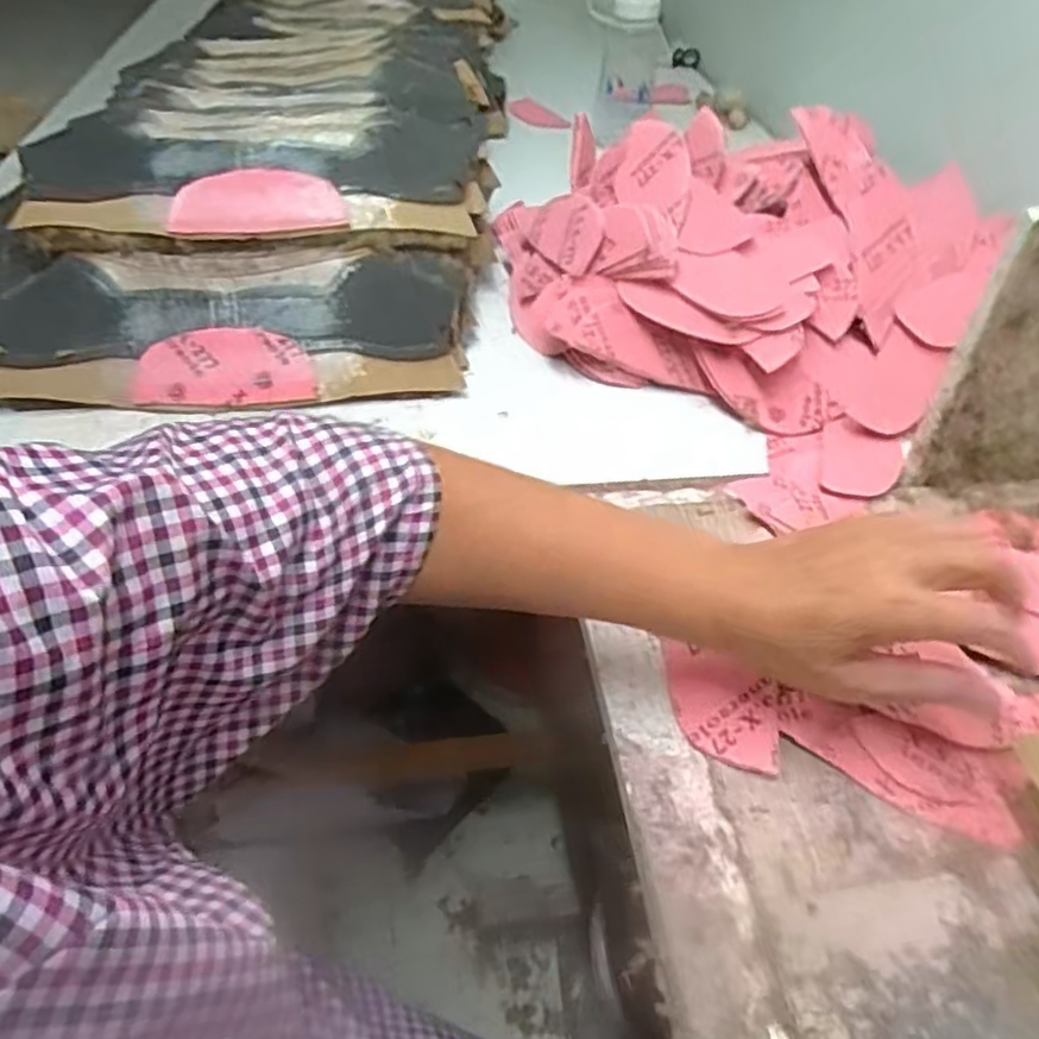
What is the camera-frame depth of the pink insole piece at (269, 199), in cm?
62.4
